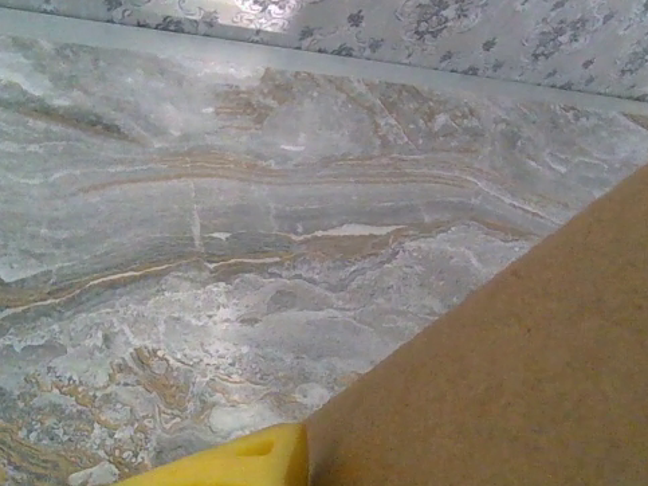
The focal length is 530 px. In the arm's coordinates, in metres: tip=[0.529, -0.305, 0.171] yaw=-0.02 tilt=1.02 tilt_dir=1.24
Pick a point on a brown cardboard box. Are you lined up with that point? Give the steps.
Brown cardboard box: at (573, 426)
Where the gripper would land if it went straight down: (362, 451)
Gap right in the picture ≈ -0.003 m
Gap up in the picture ≈ -0.004 m
Picture right, in the arm's axes = (cos(yaw), sin(yaw)) = (cos(-0.02), sin(-0.02)) = (1.000, -0.020)
Picture up, in the arm's axes = (-sin(yaw), cos(yaw)) = (0.020, 1.000)
Move = gap right * picture right + gap up * picture up = -0.003 * (1.000, -0.020) + (-0.004) * (0.020, 1.000) = (-0.003, -0.004) m
Goal = tip + move = (0.529, -0.305) + (-0.003, -0.004) = (0.526, -0.309) m
Distance to move = sqrt((-0.003)^2 + (-0.004)^2) = 0.005 m
Lined up (within 0.02 m)? 0.005 < 0.02, so yes
